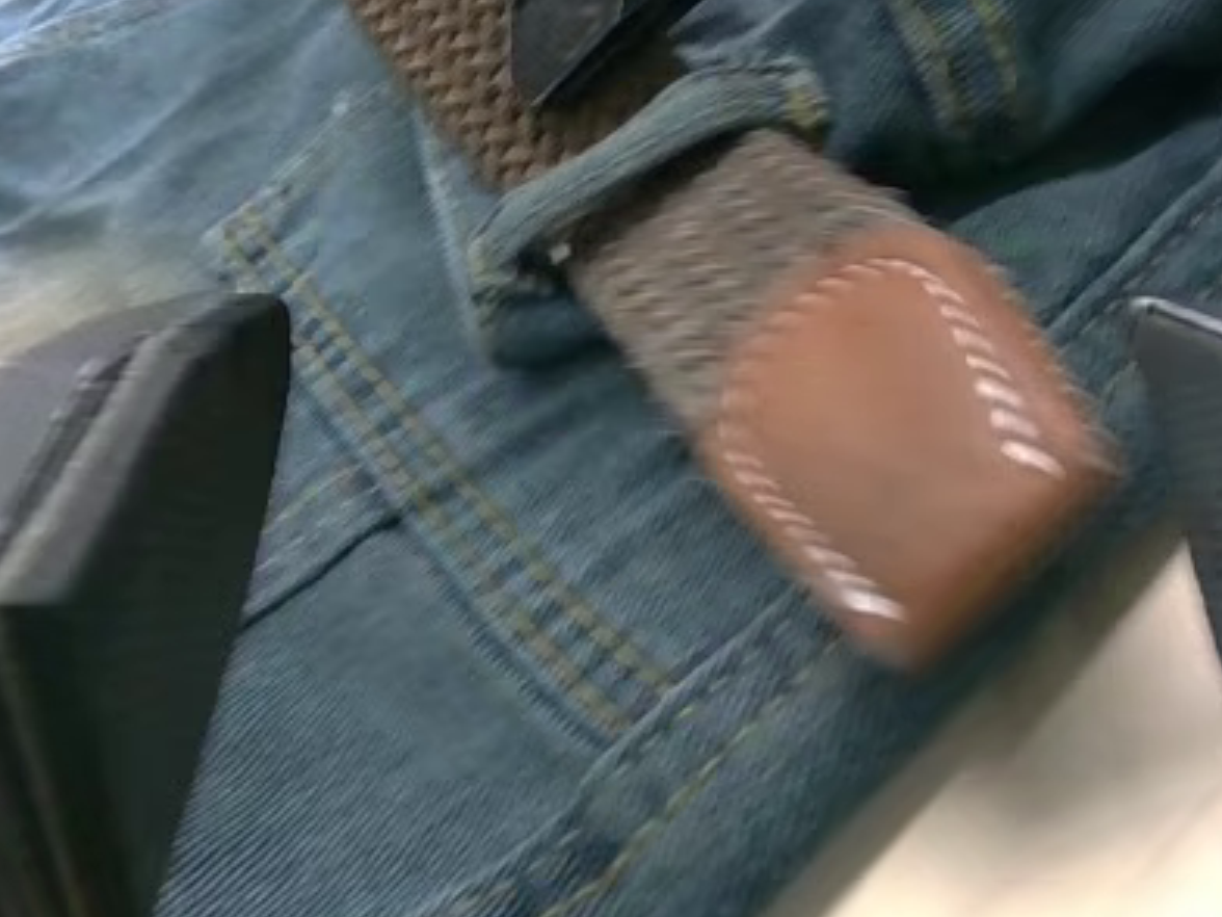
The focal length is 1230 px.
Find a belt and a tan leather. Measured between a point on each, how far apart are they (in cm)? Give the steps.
Belt: pixel (861, 385), depth ~ 12.3 cm
Tan leather: pixel (905, 441), depth ~ 11.8 cm
Gap in the image plane ~ 0.6 cm
Depth gap = 12.3 - 11.8 = 0.5 cm
Straight-line distance = sqrt(gap in the image plane**2 + depth gap**2) = sqrt(0.6**2 + 0.5**2) = 0.8 cm
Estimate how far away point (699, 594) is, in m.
0.141
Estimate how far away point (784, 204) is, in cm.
14.4
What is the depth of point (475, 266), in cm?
17.7
